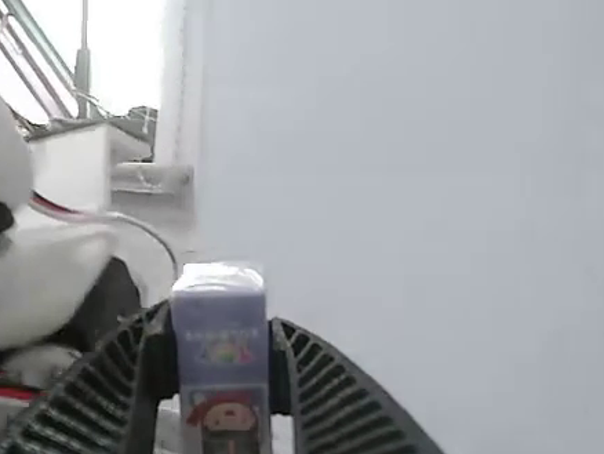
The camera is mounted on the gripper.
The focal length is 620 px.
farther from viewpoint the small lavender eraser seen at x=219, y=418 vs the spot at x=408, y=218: spot at x=408, y=218
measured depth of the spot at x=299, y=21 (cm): 54
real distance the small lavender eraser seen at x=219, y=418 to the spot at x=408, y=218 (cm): 37
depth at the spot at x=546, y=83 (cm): 41
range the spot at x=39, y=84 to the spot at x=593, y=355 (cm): 145
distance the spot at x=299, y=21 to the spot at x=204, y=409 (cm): 47
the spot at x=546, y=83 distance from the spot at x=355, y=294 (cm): 21
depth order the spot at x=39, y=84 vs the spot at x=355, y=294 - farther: spot at x=39, y=84
